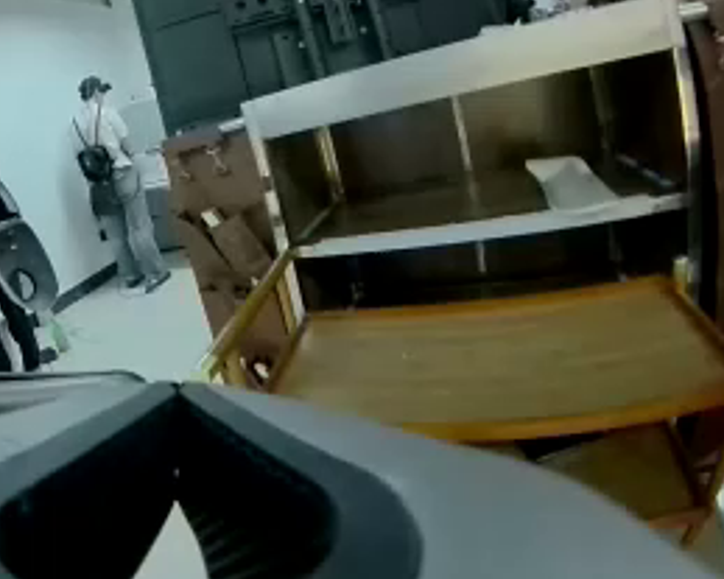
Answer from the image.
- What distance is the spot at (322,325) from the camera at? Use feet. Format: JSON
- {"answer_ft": 2.6}
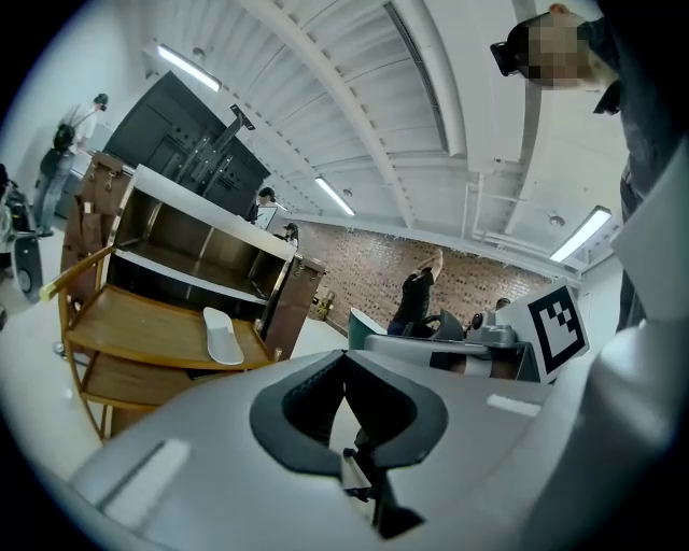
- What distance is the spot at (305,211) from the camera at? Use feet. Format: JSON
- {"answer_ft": 17.4}
